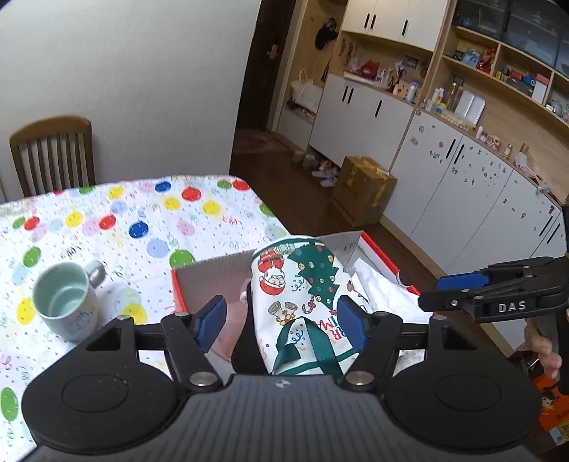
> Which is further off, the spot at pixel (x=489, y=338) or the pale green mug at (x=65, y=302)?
the spot at pixel (x=489, y=338)
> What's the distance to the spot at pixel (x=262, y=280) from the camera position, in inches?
9.9 inches
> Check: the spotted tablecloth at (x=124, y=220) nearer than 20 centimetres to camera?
no
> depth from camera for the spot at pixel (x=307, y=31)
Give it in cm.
233.4 centimetres
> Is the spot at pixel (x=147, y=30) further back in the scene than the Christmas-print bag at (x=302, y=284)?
yes
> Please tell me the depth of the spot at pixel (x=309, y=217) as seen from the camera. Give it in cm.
196.8 centimetres
